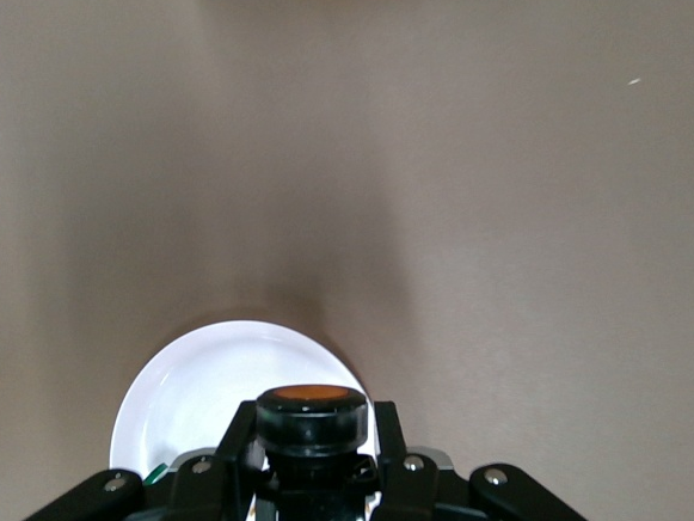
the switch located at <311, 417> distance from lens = 124 mm
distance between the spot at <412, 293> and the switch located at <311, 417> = 191 mm
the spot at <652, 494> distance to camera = 278 mm
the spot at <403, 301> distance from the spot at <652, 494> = 189 mm
